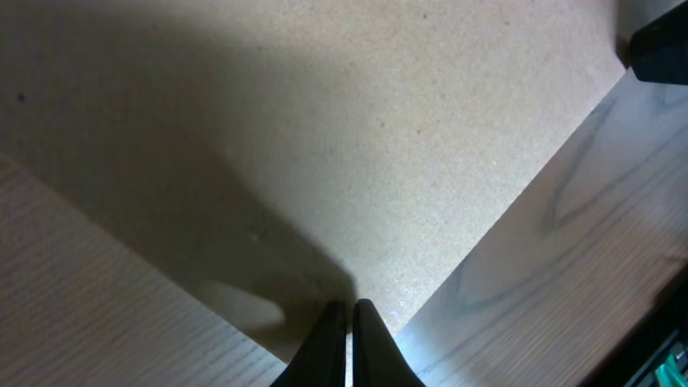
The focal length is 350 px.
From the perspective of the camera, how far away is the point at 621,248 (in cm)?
28.8

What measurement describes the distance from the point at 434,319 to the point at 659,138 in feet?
0.791

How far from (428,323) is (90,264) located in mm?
195

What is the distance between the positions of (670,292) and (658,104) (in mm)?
177

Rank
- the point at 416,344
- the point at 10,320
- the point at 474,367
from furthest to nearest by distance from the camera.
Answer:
the point at 474,367 > the point at 416,344 > the point at 10,320

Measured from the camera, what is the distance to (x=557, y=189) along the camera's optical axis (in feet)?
0.829

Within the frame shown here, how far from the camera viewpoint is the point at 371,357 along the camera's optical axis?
63 millimetres

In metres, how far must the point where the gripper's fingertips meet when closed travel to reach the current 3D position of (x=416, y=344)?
0.159

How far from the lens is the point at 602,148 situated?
0.862 feet

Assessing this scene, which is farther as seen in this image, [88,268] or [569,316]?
[569,316]

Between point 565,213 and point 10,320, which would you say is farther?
point 565,213

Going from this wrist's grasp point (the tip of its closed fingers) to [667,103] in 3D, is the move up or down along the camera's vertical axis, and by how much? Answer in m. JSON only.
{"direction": "up", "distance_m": 0.106}

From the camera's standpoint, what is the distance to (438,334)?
23.7cm

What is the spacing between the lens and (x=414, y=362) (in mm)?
233

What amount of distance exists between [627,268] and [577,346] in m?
0.079

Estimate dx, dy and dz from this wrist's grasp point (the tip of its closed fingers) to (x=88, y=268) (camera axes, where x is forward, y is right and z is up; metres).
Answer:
(0.066, -0.120, -0.001)

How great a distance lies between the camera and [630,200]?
0.282 meters

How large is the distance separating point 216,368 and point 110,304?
0.209ft

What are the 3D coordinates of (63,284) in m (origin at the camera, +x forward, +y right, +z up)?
(0.159, -0.131, -0.042)

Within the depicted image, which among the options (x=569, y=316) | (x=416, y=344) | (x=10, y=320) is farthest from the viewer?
(x=569, y=316)

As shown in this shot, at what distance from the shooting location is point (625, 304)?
0.988ft

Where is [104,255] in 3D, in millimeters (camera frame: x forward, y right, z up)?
(163, -114, -29)

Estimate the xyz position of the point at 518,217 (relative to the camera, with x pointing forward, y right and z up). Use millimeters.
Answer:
(245, 121, -17)

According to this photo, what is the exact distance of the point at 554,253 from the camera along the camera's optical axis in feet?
0.860

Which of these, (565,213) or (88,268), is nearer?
(88,268)

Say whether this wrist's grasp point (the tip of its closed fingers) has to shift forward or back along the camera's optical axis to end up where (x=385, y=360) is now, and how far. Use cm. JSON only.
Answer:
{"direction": "back", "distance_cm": 3.3}

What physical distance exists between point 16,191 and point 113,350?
0.086m
